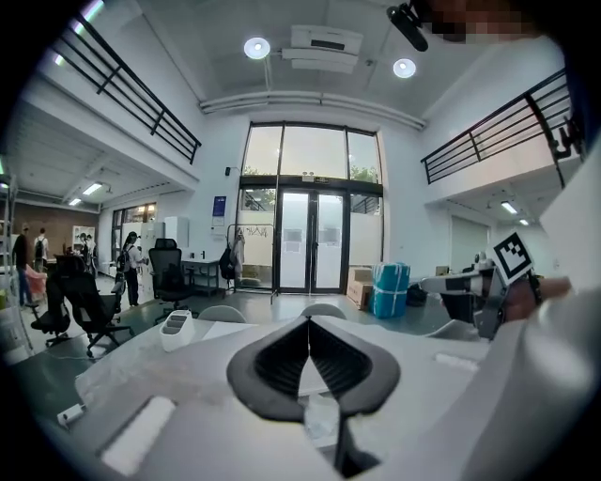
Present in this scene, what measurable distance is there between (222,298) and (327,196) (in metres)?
2.99

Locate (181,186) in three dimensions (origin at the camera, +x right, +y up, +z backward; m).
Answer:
(-2.558, 1.226, -2.283)

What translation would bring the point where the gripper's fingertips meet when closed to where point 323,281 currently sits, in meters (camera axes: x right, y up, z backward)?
(0.405, -0.739, -2.922)

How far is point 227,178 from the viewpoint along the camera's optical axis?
8.672 feet

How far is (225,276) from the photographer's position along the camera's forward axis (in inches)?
100.09

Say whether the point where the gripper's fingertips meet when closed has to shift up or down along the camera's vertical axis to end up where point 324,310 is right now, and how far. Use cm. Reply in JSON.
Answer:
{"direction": "down", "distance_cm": 34.5}

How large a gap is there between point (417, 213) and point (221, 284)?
4680mm

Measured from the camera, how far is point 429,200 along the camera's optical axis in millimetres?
2685

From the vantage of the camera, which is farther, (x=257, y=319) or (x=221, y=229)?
(x=221, y=229)

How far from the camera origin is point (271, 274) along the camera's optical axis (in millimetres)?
2918

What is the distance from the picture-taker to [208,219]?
8.617ft

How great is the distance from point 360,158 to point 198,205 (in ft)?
12.72

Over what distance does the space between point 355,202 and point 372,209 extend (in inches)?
17.50

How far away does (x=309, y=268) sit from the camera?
3.01 m

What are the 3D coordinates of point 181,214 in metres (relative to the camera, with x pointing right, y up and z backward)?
(-2.791, 0.696, -2.595)

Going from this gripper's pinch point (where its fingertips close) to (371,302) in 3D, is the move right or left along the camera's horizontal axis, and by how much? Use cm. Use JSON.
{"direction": "right", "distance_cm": 112.2}

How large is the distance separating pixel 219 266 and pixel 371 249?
129.05 inches

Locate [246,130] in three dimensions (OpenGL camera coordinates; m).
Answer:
(-1.401, 2.782, -2.726)

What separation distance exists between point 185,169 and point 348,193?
345.7 cm

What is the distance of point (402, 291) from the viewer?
190.5 centimetres

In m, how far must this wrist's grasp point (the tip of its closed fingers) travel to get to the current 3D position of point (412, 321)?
2.57

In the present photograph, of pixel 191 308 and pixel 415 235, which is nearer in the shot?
pixel 191 308

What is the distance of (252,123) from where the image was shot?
2876mm

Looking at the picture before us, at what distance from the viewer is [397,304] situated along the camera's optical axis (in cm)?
190.8

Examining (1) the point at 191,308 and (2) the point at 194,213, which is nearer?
(1) the point at 191,308
